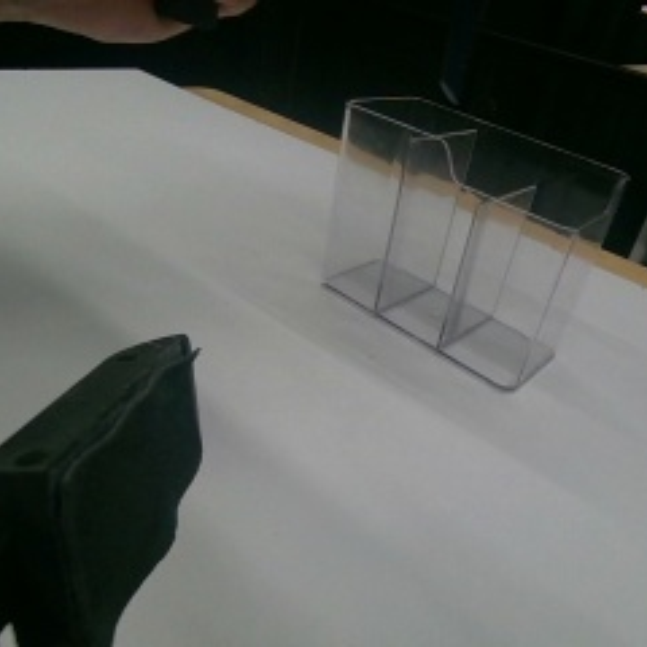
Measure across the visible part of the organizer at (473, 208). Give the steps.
Real size: about 11.3 cm
Edges: (415, 334), (493, 127)
Apparent size = sqrt((493 - 415)^2 + (334 - 127)^2) = 221 px
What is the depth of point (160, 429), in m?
0.07
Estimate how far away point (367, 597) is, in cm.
17.6
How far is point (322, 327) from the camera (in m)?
0.29
